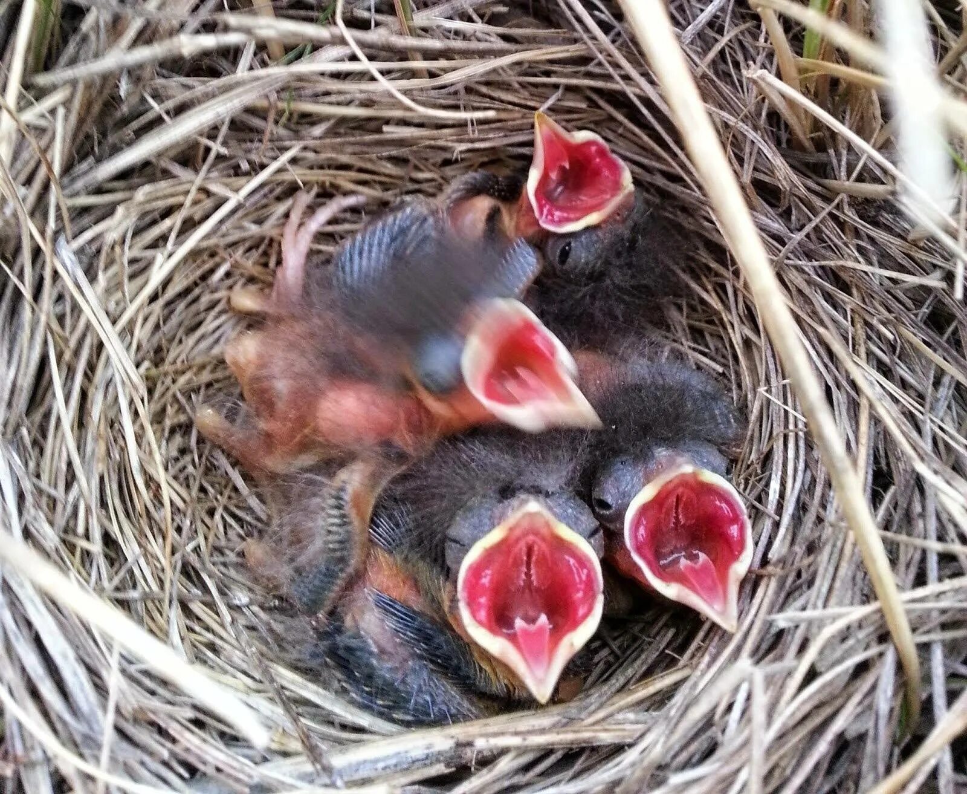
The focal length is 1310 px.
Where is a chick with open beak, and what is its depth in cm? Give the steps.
Location: (391, 345)
Edges: (200, 412), (540, 322)
Size in the image = √((540 - 200)² + (412 - 322)²) = 352 px
Real size ≈ 4.2 cm
Depth = focal length · real size / size in the image = 1310 · 4.2 / 352 = 15.6 cm
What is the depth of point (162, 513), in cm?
15.8
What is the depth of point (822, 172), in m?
0.160
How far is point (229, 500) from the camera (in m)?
0.169
